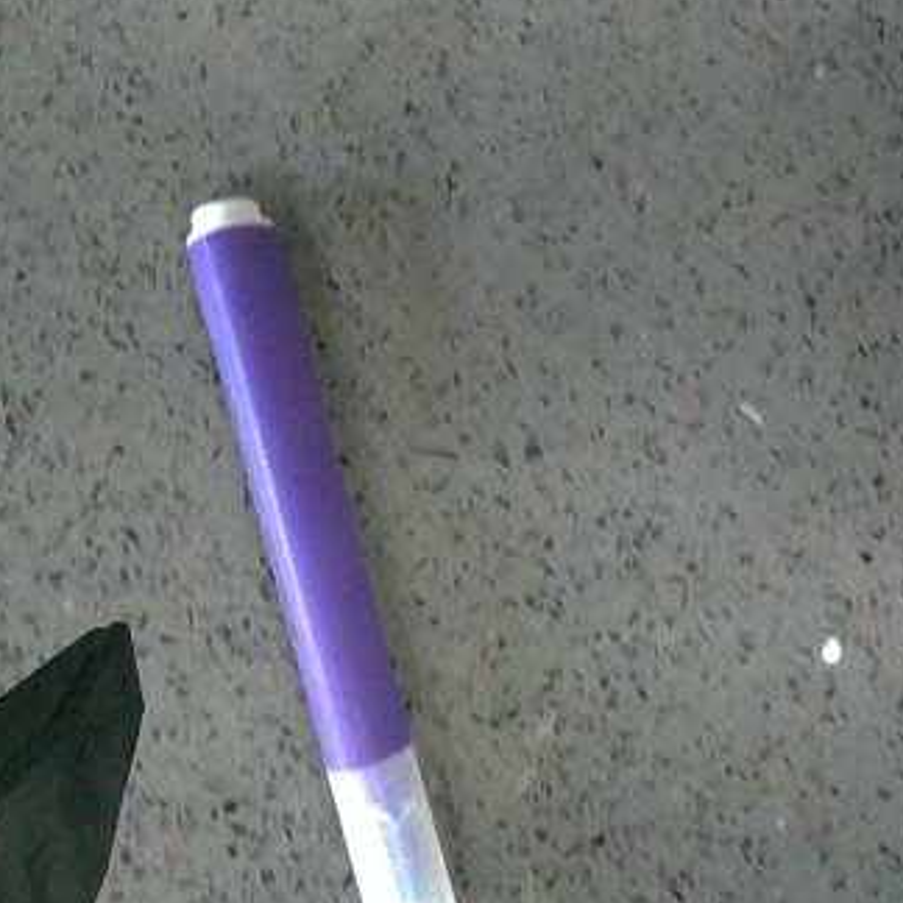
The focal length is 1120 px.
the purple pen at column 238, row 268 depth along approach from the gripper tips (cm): 9.6
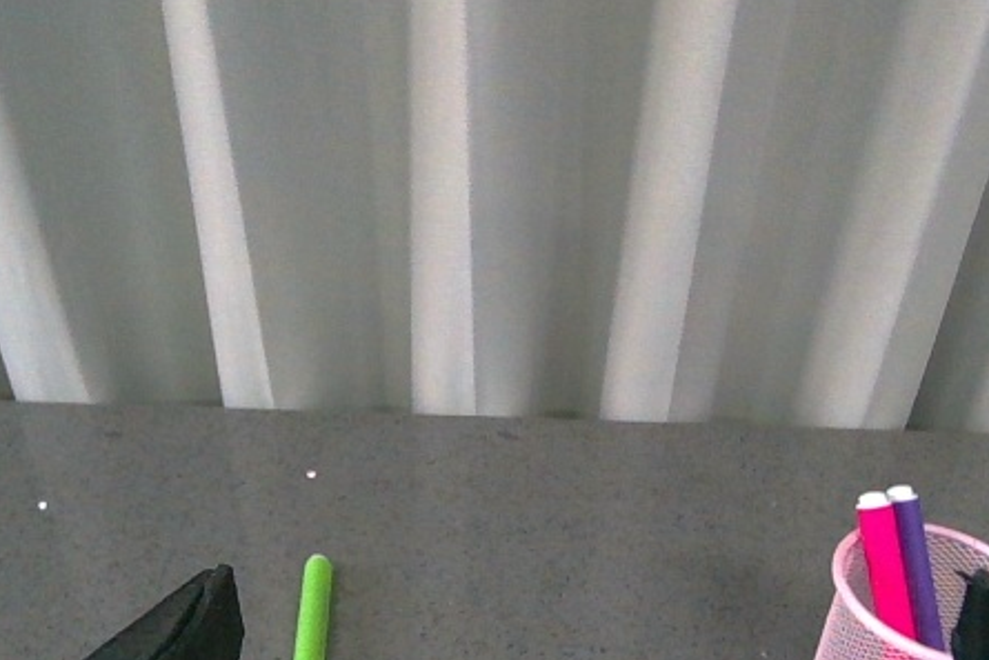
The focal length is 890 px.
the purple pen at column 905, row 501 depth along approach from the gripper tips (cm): 24.0
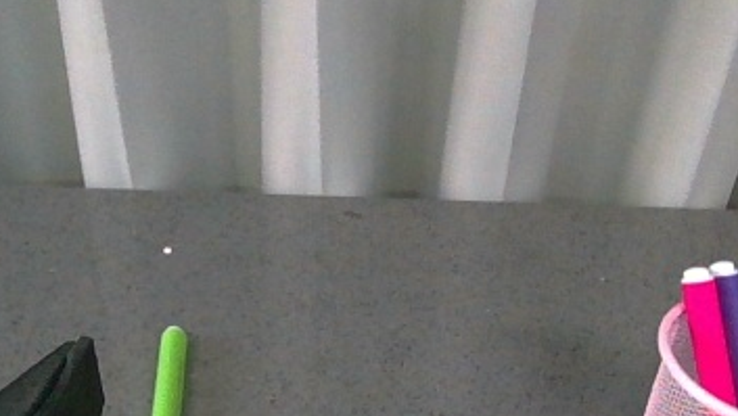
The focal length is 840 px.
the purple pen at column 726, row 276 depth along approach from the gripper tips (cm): 23.9
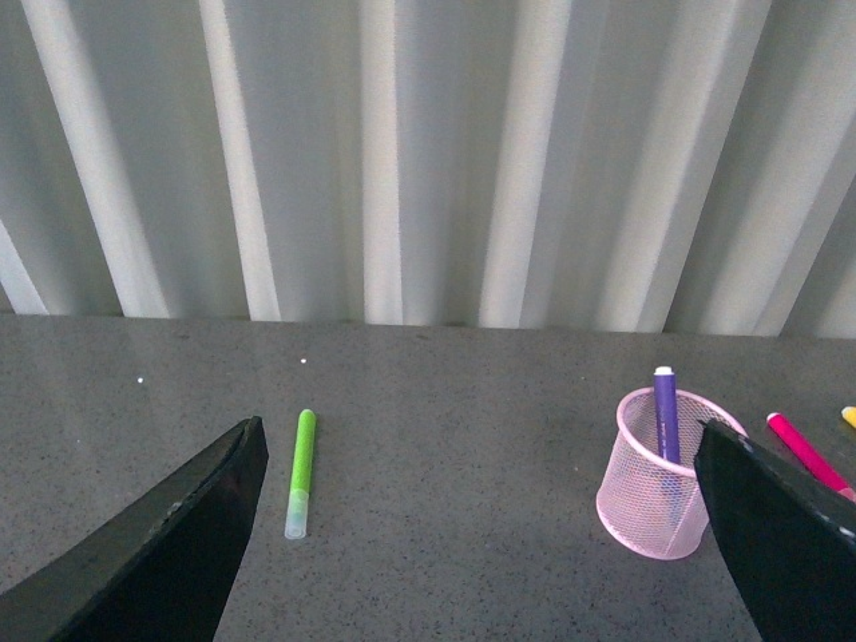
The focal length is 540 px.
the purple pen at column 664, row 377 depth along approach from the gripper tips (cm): 24.8
